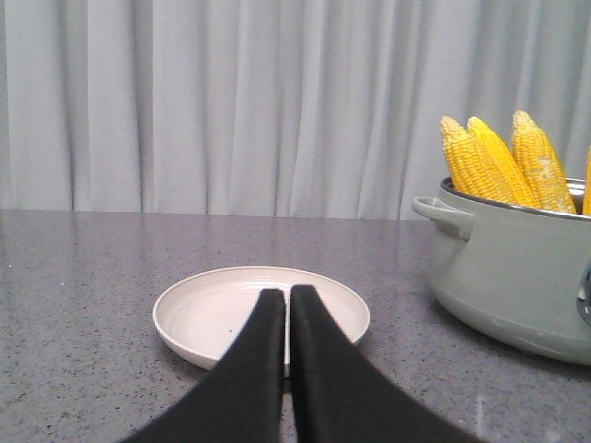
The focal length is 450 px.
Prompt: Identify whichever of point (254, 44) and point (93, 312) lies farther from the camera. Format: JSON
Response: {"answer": "point (254, 44)"}

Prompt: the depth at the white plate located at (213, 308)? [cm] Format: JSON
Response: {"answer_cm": 45.4}

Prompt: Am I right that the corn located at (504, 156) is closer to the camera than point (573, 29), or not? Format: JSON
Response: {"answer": true}

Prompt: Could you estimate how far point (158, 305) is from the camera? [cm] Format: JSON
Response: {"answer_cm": 41.7}

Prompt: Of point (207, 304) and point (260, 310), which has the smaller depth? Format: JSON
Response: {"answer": "point (260, 310)"}

